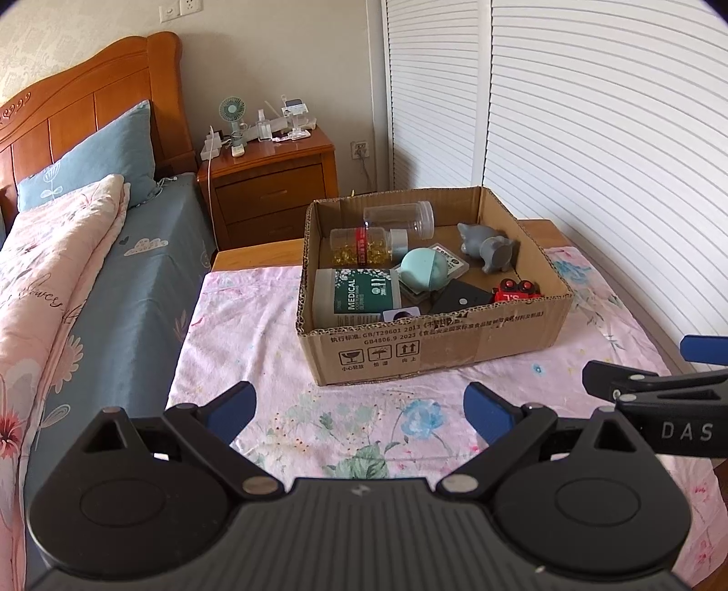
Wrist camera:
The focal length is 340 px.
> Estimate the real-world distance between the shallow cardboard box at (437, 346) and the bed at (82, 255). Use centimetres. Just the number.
83.0
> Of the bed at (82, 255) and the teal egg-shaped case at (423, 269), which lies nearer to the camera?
teal egg-shaped case
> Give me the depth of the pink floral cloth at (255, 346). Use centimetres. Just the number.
35.7
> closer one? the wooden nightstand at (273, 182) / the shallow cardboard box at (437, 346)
shallow cardboard box
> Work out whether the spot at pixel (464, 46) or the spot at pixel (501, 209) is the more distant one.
spot at pixel (464, 46)
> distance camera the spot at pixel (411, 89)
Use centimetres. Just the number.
105.2
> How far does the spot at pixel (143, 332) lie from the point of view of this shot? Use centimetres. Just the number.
51.9
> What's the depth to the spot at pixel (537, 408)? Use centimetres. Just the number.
9.2
